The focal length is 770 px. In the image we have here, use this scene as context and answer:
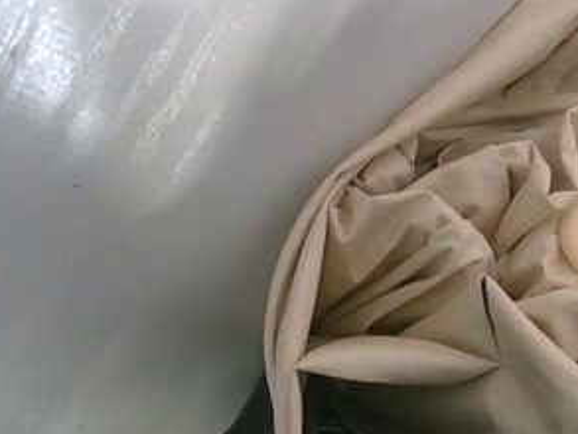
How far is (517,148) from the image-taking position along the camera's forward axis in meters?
0.154

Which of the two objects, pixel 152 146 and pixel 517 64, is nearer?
pixel 152 146

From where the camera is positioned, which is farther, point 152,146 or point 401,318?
point 401,318

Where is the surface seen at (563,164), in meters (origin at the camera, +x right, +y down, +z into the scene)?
(0.056, -0.011, 0.157)

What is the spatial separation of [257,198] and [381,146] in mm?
29

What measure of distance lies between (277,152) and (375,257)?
3.7 cm

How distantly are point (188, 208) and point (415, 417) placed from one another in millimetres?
66

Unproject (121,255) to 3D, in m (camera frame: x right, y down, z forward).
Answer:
(-0.023, 0.005, 0.105)

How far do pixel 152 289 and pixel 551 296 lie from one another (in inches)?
2.93

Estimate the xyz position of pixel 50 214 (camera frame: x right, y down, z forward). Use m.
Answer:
(-0.029, 0.000, 0.092)

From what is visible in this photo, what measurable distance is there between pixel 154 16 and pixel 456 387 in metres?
0.088

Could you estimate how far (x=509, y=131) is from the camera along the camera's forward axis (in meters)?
0.166

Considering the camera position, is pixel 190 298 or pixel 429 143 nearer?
pixel 190 298

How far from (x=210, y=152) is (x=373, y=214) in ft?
0.144

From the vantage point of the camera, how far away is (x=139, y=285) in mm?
111

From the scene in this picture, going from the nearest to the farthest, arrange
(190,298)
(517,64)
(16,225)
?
1. (16,225)
2. (190,298)
3. (517,64)

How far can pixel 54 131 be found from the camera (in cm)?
8.6

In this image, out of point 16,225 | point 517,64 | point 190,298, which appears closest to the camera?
point 16,225

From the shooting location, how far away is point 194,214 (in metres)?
0.111

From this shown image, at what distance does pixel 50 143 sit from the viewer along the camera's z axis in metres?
0.087

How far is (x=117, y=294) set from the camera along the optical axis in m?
0.109

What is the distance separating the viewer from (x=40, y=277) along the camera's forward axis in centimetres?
9.7

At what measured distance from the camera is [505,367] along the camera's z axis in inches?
5.24
